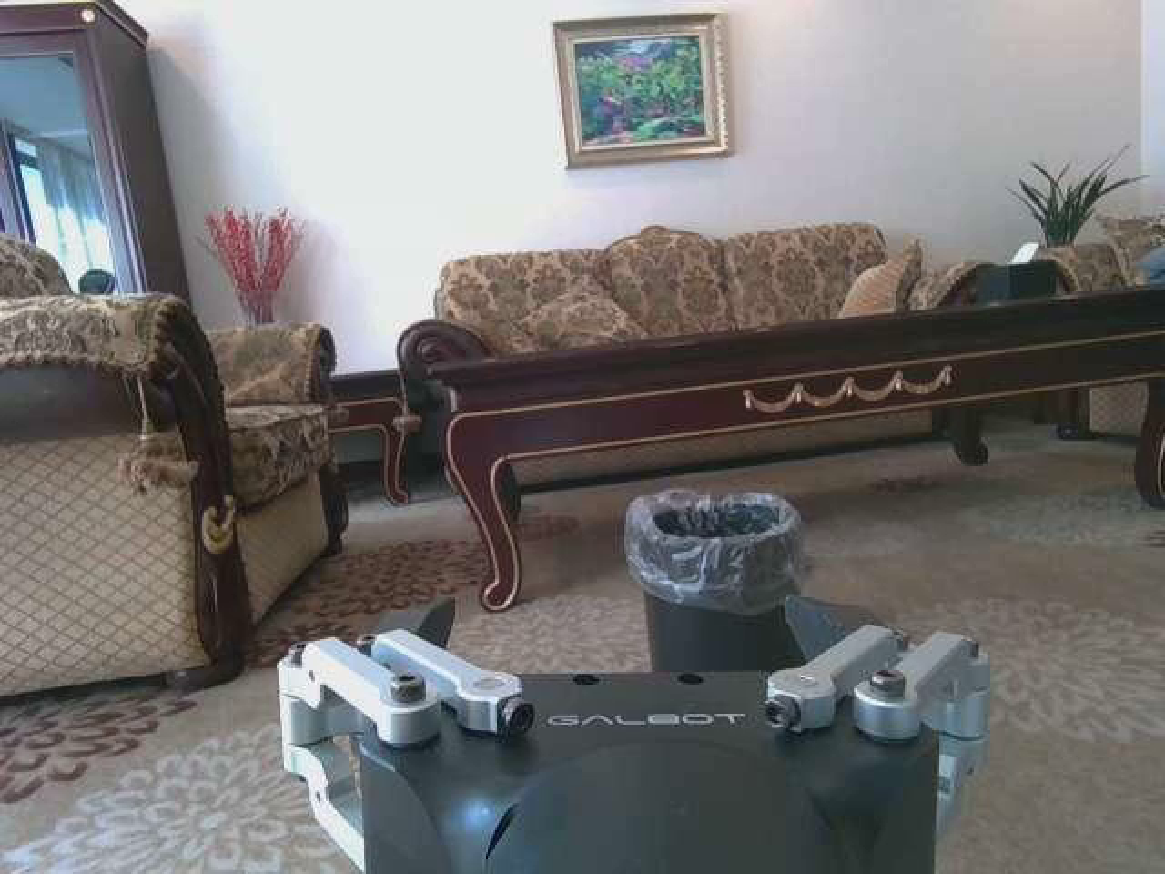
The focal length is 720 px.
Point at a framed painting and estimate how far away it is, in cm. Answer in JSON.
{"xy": [641, 86], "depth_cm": 339.4}
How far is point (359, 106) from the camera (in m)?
3.281
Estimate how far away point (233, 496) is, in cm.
136.1
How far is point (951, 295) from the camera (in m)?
2.615
